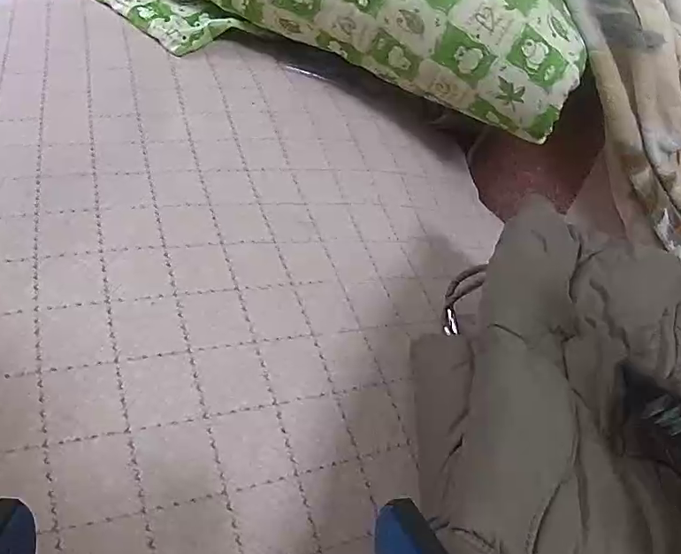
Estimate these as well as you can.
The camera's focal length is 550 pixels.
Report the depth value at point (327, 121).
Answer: 0.456 meters
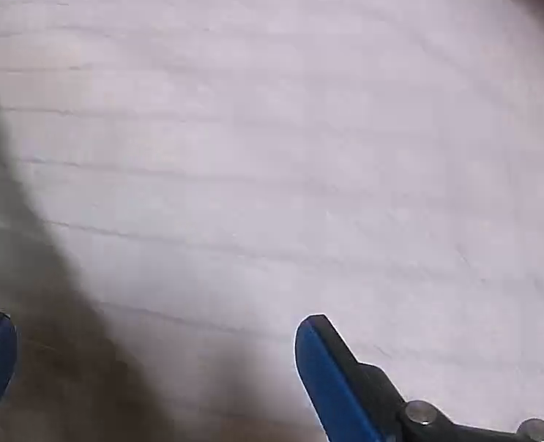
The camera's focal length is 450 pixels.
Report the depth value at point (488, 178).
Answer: 0.222 meters
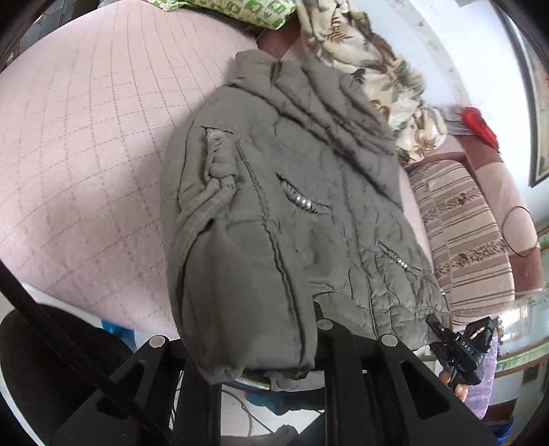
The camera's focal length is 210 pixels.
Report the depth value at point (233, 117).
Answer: 0.221 meters
